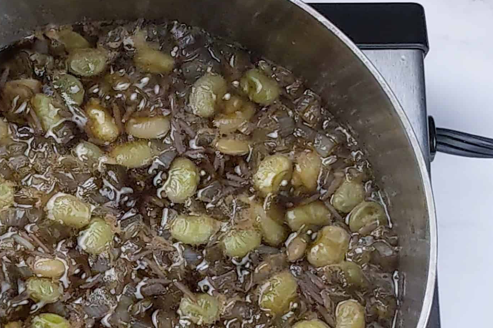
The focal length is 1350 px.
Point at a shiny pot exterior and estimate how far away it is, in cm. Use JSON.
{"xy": [133, 0], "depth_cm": 50.8}
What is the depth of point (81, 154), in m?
0.50
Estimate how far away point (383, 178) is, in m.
0.50
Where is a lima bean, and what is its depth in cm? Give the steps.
Pixel: (193, 229)
Endpoints: (169, 230), (219, 226)
Apparent span = √((219 − 169)² + (230 − 226)²) = 50 px
Real span ≈ 1.8 cm
Distance = focal length × real span / apparent span = 1350 × 1.8 / 50 = 48.6 cm
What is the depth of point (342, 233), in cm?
49.4
